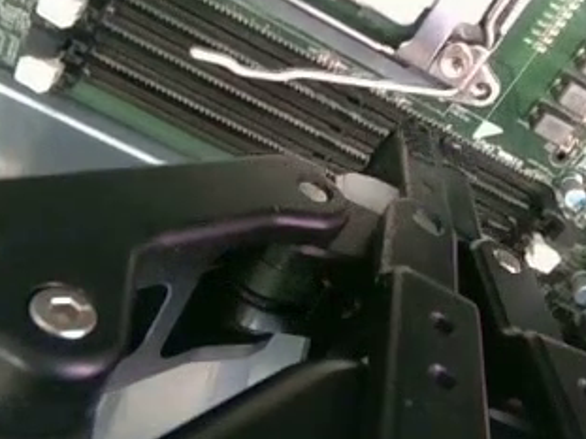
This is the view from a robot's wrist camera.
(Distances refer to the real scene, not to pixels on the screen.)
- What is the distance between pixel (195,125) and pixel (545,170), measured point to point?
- It comes to 10.3 centimetres.
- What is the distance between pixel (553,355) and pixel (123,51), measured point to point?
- It comes to 15.0 centimetres.
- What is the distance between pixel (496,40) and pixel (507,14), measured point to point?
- It comes to 0.8 centimetres.
